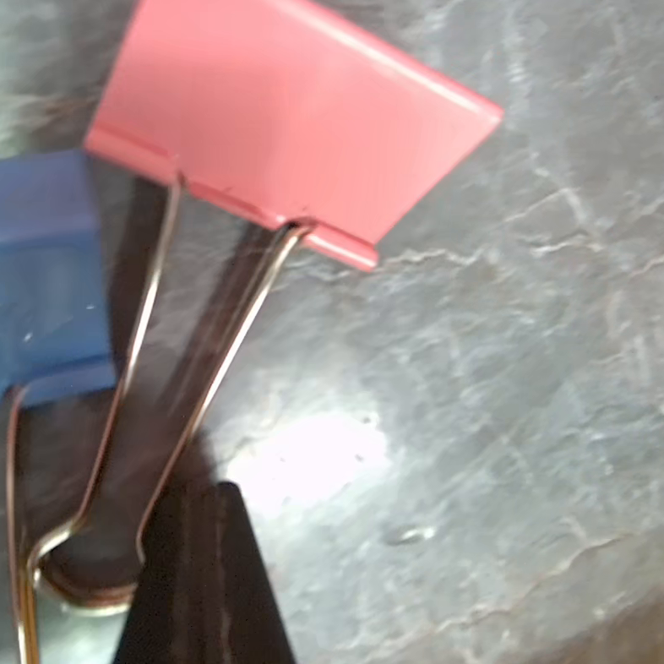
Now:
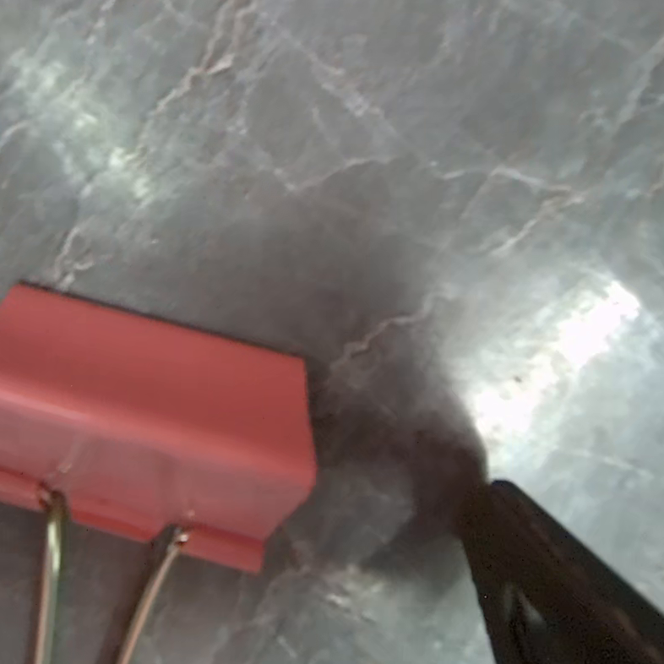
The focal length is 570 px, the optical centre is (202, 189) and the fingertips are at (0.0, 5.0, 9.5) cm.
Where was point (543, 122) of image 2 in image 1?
[607, 178]
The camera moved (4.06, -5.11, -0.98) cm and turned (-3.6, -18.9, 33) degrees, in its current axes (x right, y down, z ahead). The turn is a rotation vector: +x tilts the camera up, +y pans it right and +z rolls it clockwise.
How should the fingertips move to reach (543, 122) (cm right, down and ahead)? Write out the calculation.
Match in image 1: (607, 178)
Lens distortion: small
Without the rotation = (607, 178) rotated by (3.6, 18.9, -33) degrees = (868, -239)
Shift in y = -239 − 122 = -361 px
Pixels from centre = -239 − 189 = -428 px
Depth = (focal length × move down − pixels from centre × move ahead) ÷ shift = (570 × (-5.11) − (-428) × (-0.98)) ÷ (-361) = (-2912.7 − 419.44) ÷ (-361) = -3332.14 ÷ (-361) = 9.2 cm
Right of the camera = (x − centre x) × depth ÷ focal length = (543 − 202) × 9.2 ÷ 570 = 5.5 cm
Down from the camera = (y − centre y) × depth ÷ focal length = (122 − 189) × 9.2 ÷ 570 = -1.1 cm
From the fingertips = (right, down, depth) − fingertips = (5.5, -1.1, 9.2) − (0.0, 5.0, 9.5) = (5.5, -6.1, -0.3) cm
Would closing now pinch that exact spot? no
